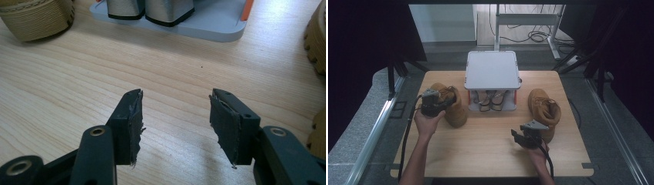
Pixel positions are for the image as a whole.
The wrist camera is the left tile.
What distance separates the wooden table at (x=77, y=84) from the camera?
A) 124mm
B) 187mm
B) 187mm
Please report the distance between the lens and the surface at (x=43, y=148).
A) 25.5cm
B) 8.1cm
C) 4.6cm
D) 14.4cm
D) 14.4cm
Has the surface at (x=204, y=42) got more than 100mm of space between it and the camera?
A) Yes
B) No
A) Yes
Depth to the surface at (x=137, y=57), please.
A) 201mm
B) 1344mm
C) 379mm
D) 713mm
A) 201mm
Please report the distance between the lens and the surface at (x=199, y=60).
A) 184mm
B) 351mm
A) 184mm
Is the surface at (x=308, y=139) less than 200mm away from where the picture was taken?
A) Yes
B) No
A) Yes
